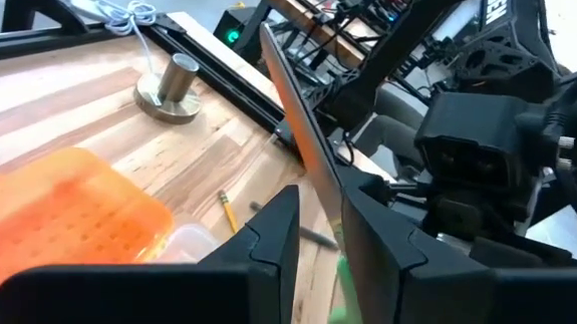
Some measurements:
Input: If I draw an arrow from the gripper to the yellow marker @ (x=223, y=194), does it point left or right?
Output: left
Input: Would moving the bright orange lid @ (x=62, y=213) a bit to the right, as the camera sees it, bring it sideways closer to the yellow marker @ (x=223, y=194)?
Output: yes
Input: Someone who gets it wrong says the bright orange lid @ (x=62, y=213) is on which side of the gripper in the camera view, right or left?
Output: right
